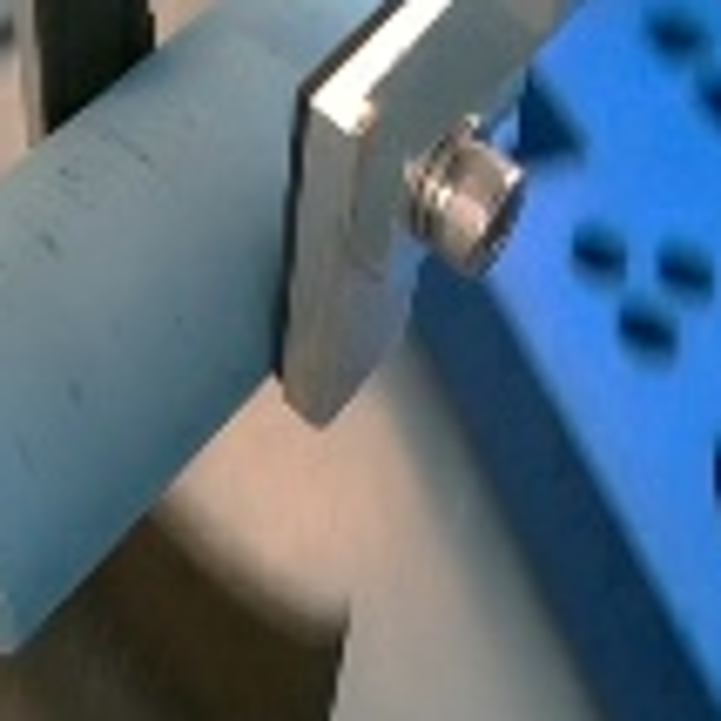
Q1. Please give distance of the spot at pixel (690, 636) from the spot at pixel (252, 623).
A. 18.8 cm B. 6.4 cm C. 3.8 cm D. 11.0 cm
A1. D

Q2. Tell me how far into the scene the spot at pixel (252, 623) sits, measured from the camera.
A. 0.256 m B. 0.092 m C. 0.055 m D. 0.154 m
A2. A

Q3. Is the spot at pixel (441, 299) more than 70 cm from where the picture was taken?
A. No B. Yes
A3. A

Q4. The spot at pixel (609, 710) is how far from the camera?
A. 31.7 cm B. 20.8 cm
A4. A

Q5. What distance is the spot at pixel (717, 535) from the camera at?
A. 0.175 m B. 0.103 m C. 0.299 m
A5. C

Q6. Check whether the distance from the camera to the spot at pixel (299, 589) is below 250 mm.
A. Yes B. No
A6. B

